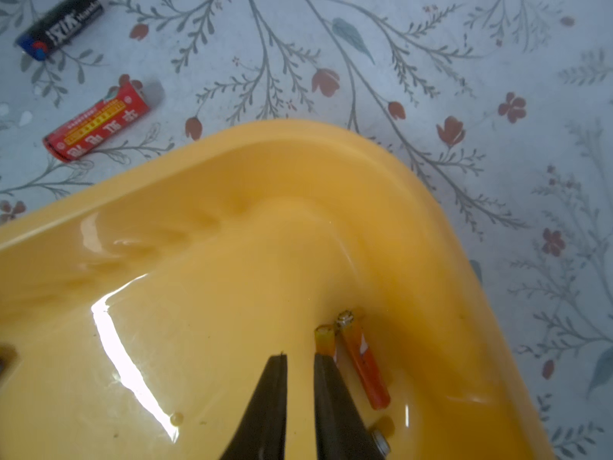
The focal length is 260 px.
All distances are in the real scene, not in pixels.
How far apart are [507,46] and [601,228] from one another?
0.371 feet

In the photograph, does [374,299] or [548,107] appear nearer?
[374,299]

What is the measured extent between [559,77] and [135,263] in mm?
256

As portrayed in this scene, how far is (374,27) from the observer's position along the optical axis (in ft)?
0.48

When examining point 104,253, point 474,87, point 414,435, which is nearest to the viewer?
point 104,253

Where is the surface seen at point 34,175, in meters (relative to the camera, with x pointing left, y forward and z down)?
(0.140, 0.128, -0.026)

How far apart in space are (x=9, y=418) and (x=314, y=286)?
153 mm

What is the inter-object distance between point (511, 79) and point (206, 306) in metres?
0.21

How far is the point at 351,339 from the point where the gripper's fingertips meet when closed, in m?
0.04

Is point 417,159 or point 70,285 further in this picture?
point 417,159

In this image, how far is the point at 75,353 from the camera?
0.396 feet

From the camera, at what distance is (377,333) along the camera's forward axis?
0.13m

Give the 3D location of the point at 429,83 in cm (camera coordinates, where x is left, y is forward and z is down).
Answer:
(-7.0, 14.8, -7.8)

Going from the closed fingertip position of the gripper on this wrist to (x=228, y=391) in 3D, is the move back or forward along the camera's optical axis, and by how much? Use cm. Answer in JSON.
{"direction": "forward", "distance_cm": 3.1}

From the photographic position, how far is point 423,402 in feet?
0.42

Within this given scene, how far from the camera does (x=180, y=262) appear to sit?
127mm

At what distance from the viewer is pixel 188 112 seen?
13.6 centimetres

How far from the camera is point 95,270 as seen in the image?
0.11 meters

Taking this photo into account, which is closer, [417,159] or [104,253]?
[104,253]

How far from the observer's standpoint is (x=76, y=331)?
0.12 m

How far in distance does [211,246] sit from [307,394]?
8.4cm

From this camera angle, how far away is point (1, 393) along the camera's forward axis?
0.384ft

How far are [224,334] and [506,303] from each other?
0.15 metres

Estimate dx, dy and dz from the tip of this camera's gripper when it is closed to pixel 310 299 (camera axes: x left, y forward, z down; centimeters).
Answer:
(-0.4, 3.6, -1.6)

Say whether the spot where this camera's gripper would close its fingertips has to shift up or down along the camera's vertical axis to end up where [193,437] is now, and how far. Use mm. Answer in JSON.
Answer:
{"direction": "down", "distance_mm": 45}

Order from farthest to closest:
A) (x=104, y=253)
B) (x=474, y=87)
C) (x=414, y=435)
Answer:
(x=474, y=87)
(x=414, y=435)
(x=104, y=253)

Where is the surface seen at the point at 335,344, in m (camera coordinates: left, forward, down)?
(-0.014, 0.127, 0.052)
